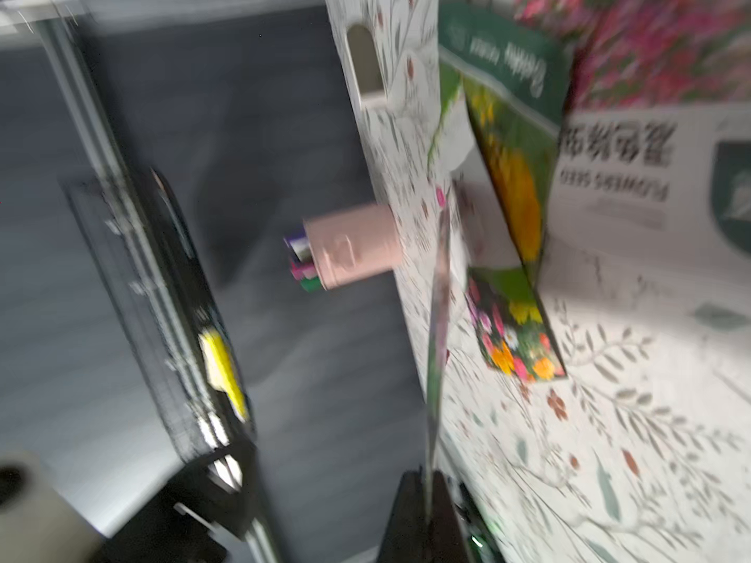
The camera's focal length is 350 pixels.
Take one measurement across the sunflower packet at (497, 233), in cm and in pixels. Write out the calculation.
True size ≈ 18.3 cm
Edges: (495, 369), (501, 17)
Size in pixels = √((501 − 495)² + (369 − 17)²) = 352 px
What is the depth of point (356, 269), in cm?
47.7
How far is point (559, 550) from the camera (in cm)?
23.4
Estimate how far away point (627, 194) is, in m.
0.10
